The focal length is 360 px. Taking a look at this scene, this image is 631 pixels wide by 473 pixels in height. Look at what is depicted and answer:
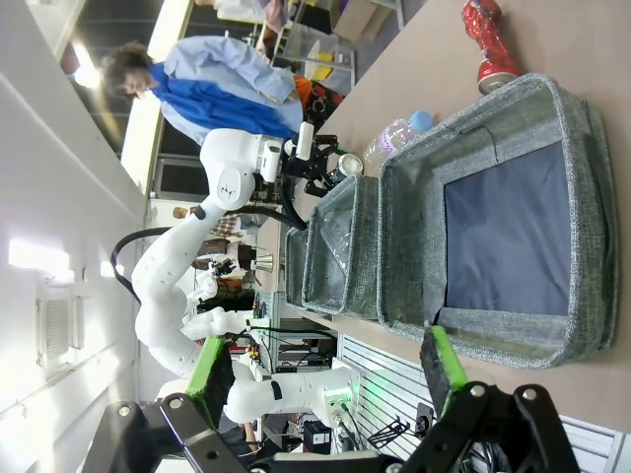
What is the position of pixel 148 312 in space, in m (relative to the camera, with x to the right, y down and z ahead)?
(-0.351, 0.145, 0.683)

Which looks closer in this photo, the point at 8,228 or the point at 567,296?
the point at 567,296

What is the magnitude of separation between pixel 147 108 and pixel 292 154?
5467 mm

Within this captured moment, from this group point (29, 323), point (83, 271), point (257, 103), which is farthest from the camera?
point (83, 271)

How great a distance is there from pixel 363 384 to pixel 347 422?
0.127 m

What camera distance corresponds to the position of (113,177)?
4.059 m

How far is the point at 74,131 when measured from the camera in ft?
8.779

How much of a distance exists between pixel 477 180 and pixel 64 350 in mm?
3473

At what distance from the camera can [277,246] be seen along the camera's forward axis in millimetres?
2417

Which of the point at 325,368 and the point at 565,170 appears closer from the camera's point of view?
the point at 565,170

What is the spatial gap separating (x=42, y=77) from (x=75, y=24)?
2.216 meters

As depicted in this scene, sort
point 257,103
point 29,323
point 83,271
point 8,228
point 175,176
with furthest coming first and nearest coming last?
1. point 175,176
2. point 83,271
3. point 29,323
4. point 8,228
5. point 257,103

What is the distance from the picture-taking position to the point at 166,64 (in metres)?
1.240

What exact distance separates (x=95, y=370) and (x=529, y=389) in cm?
433.8

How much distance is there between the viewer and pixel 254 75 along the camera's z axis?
1217mm

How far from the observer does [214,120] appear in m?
1.295

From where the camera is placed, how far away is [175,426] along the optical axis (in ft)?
0.282

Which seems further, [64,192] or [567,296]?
[64,192]

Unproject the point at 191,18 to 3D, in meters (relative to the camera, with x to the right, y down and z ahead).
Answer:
(-2.307, -4.189, 5.419)

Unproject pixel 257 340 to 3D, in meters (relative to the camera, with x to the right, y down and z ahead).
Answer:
(-0.438, 0.730, 2.598)

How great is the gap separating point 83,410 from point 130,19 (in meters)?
5.661

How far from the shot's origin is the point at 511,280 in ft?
1.082

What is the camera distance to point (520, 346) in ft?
0.968
